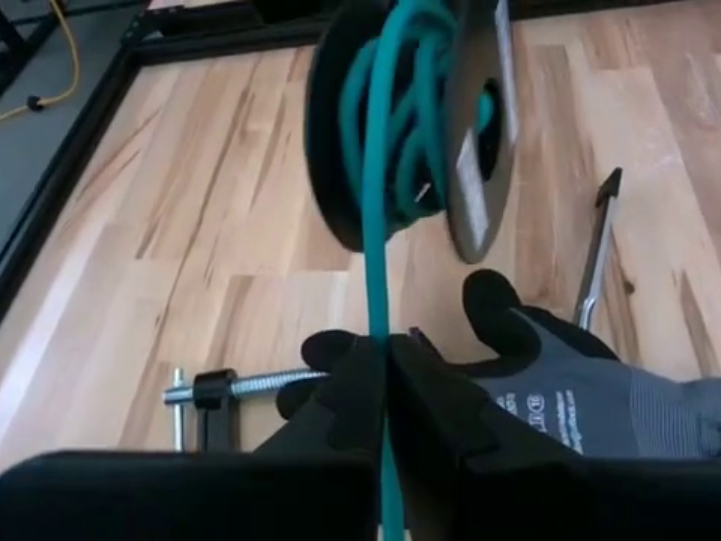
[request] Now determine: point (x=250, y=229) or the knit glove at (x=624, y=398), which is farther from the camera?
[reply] Farther: point (x=250, y=229)
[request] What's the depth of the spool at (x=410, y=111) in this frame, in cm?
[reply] About 11.7 cm.
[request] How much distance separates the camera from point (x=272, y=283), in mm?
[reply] Roughly 339 mm from the viewpoint.
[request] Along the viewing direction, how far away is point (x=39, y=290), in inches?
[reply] About 14.6 in.
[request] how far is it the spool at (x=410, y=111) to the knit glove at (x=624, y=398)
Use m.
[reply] About 0.178 m, straight-line.
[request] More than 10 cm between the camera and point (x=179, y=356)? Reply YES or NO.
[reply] YES
